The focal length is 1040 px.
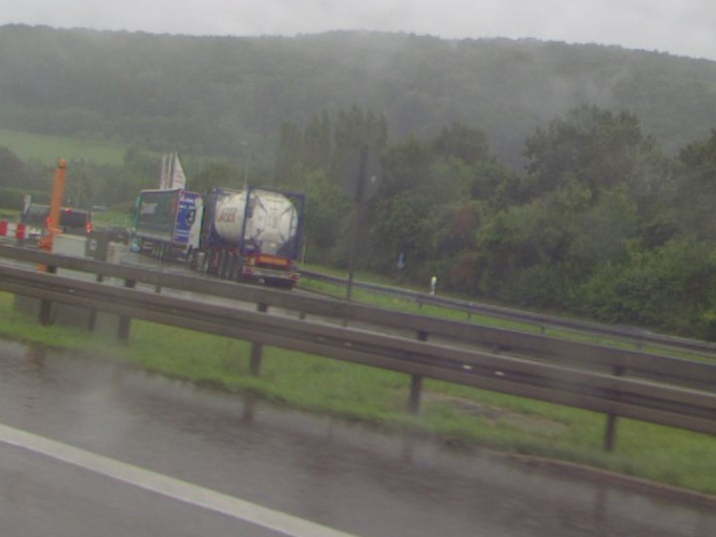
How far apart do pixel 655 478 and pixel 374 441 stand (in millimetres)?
2434

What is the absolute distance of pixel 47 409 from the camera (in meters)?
8.03

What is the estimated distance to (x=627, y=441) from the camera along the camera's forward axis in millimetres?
10561

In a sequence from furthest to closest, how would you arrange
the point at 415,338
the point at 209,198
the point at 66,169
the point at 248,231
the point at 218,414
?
the point at 209,198, the point at 248,231, the point at 66,169, the point at 415,338, the point at 218,414

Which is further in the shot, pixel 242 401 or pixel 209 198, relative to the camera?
pixel 209 198

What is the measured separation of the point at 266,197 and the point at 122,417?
116 ft

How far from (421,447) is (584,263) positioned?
230 ft

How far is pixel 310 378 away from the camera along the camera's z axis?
12728mm

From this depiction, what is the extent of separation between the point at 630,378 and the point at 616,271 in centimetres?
6735

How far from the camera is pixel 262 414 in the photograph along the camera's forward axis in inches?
378

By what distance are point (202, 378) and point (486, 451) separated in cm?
319

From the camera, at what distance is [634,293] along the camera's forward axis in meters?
70.2

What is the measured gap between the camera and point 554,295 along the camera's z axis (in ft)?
253

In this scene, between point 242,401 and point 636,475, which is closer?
point 636,475

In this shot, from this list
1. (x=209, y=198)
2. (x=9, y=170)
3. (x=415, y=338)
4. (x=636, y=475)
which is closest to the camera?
(x=636, y=475)

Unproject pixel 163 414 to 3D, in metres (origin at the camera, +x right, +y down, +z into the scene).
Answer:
(-1.52, 1.11, 8.39)

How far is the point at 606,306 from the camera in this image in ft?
236

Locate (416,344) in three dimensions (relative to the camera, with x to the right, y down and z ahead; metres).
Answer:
(0.55, 0.67, 9.55)

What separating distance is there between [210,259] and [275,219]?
618 cm

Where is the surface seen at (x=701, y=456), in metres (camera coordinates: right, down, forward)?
(3.27, 1.72, 9.61)

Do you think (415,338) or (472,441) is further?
(415,338)

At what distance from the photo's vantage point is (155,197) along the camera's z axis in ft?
187

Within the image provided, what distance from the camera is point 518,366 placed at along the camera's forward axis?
29.4ft
